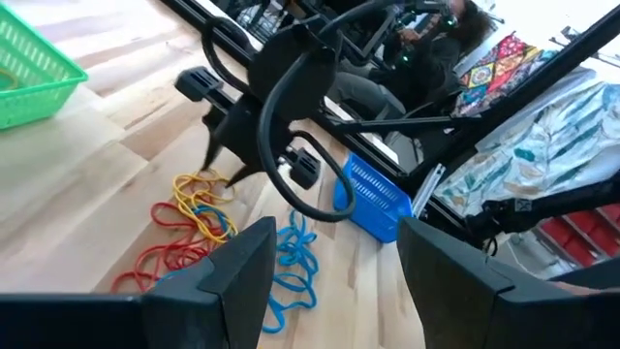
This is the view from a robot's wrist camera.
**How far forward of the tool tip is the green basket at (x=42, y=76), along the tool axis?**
22.5 centimeters

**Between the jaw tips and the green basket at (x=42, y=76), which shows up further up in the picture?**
the green basket at (x=42, y=76)

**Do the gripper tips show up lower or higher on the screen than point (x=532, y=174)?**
lower

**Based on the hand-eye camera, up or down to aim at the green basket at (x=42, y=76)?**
up

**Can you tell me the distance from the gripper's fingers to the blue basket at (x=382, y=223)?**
43.8 centimeters

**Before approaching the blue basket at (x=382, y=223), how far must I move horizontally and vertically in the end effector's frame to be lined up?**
right: 10.7 centimeters / down: 19.9 centimeters

